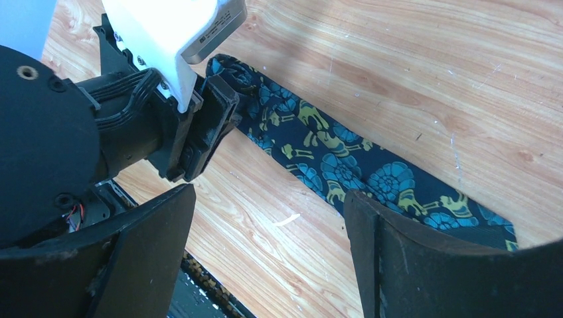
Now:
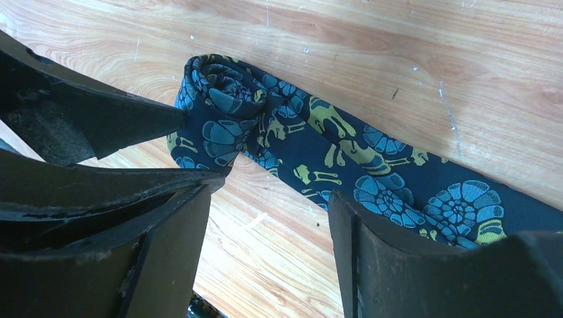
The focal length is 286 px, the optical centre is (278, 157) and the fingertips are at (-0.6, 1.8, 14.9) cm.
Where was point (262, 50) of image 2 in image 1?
[322, 88]
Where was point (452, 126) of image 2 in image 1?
[457, 165]
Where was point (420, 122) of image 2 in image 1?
[434, 159]
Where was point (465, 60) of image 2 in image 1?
[470, 122]
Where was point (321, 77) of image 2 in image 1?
[365, 116]
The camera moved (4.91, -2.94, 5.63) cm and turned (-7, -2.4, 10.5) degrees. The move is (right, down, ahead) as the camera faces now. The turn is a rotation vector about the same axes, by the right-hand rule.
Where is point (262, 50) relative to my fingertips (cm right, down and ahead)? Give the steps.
In image 1: (322, 88)
Lens distortion: small
Corrected for the turn = (322, 88) rotated by (7, 2.4, -10.5) degrees = (319, 41)
Disparity in x = 319 - 262 = 57 px
Pixels from centre = 319 - 278 = 41 px
Depth = (focal length · move right - pixels from centre · move ahead) / disparity = (286 · 4.91 - 41 · 5.63) / 57 = (1404.26 - 230.83) / 57 = 1173.43 / 57 = 20.6 cm
Right of the camera = (x - centre x) · depth / focal length = (262 - 278) · 20.6 / 286 = -1.2 cm
Down from the camera = (y - centre y) · depth / focal length = (50 - 157) · 20.6 / 286 = -7.7 cm
Offset = (right, down, depth) - fingertips = (-1.2, -7.7, 20.6) - (-0.6, 1.8, 14.9) = (-0.6, -9.5, 5.7) cm
Would the fingertips close on that exact spot? no
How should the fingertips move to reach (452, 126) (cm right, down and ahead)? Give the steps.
In image 1: (457, 165)
Lens distortion: small
Corrected for the turn = (457, 165) rotated by (7, 2.4, -10.5) degrees = (471, 95)
Disparity in y = 95 - 126 = -31 px
Pixels from centre = 95 - 157 = -62 px
Depth = (focal length · move down - pixels from centre · move ahead) / disparity = (286 · (-2.94) - (-62) · 5.63) / (-31) = (-840.84 - (-349.06)) / (-31) = -491.78 / (-31) = 15.9 cm
Right of the camera = (x - centre x) · depth / focal length = (452 - 278) · 15.9 / 286 = 9.7 cm
Down from the camera = (y - centre y) · depth / focal length = (126 - 157) · 15.9 / 286 = -1.7 cm
Offset = (right, down, depth) - fingertips = (9.7, -1.7, 15.9) - (-0.6, 1.8, 14.9) = (10.3, -3.5, 1.0) cm
Would the fingertips close on that exact spot? no
